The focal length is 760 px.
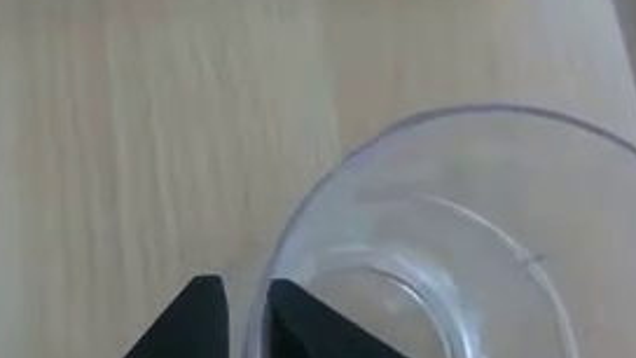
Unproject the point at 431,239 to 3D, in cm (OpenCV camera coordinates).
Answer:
(2.6, 1.5, 19.2)

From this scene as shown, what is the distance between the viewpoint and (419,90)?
0.202 m

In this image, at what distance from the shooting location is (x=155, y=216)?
17.7 centimetres

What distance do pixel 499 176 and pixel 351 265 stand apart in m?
0.045

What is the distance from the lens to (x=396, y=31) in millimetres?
204

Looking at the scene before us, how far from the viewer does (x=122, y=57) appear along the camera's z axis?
0.184m

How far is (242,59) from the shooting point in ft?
0.628

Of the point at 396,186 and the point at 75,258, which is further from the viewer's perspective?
the point at 396,186

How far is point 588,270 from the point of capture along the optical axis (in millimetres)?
205

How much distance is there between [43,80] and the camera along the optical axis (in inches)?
7.00

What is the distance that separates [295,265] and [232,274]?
1.5 cm

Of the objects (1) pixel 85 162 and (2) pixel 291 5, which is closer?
(1) pixel 85 162

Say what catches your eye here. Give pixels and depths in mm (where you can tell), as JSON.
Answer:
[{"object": "shelf", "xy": [54, 92], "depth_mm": 178}, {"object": "clear glass", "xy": [508, 312]}]

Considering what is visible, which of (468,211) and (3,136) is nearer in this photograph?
(3,136)

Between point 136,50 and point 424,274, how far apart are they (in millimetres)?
89

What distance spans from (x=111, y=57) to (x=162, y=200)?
3.8 centimetres

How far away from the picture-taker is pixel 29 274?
0.167 m

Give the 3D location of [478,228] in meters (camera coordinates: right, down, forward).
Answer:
(0.038, 0.012, 0.197)
